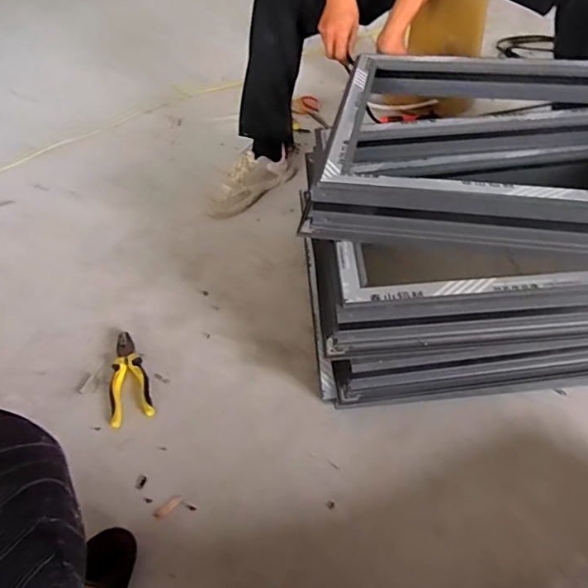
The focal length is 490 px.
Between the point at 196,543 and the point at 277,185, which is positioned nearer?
the point at 196,543

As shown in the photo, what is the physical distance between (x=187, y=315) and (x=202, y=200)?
0.387m

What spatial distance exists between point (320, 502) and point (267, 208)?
69.4cm

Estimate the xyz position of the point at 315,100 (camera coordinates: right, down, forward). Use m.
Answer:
(0.068, -0.615, 1.539)

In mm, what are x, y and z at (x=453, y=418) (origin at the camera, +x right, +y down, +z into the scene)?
(250, 194, 753)

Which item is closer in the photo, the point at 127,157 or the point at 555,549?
the point at 555,549

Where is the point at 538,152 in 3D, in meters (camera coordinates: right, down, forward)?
(0.510, -0.295, 0.990)

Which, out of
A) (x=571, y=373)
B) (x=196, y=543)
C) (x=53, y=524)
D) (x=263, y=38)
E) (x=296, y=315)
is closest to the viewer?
(x=53, y=524)

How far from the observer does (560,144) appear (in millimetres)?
977

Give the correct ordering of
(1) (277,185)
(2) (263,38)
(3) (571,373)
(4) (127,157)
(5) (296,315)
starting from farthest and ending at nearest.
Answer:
(4) (127,157) > (1) (277,185) > (2) (263,38) > (5) (296,315) > (3) (571,373)

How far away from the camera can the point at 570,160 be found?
100.2cm

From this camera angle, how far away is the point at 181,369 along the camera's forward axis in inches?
34.82

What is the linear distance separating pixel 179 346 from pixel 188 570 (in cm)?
37.7

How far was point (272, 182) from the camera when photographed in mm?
1235

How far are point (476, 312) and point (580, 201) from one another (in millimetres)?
206

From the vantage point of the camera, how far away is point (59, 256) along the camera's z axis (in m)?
1.072

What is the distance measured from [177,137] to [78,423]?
90.4 cm

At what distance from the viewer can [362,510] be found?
0.687 metres

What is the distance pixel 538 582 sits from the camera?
593mm

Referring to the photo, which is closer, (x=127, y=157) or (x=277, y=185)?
(x=277, y=185)

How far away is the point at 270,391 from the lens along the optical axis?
2.749ft

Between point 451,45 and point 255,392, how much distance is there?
1.094 metres

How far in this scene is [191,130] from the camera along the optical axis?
145.1cm
